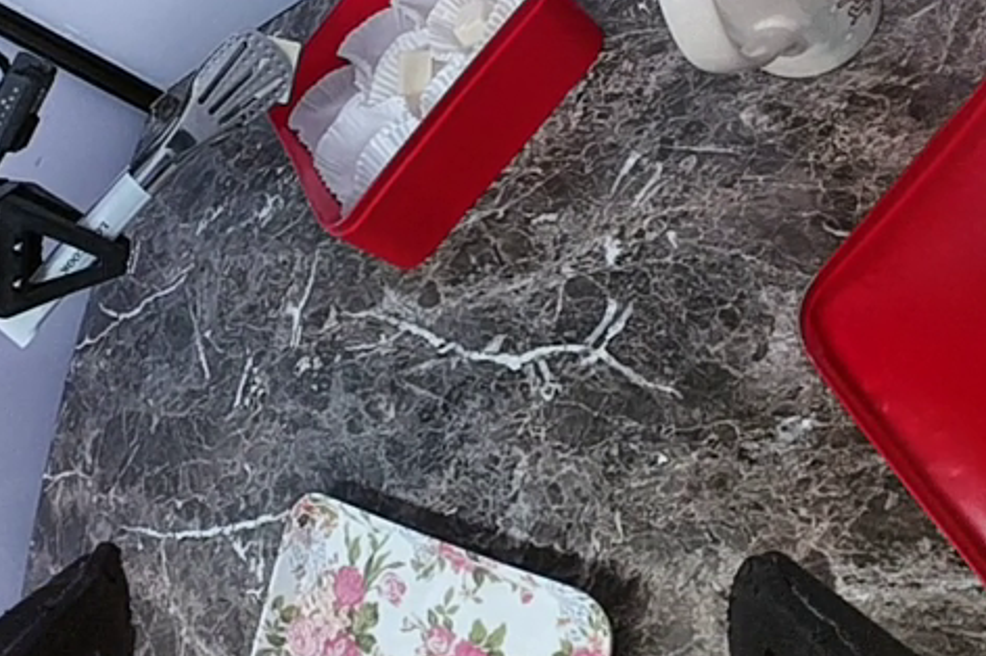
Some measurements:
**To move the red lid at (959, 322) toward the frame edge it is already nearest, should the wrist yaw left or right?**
Left

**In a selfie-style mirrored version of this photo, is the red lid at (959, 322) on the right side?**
No

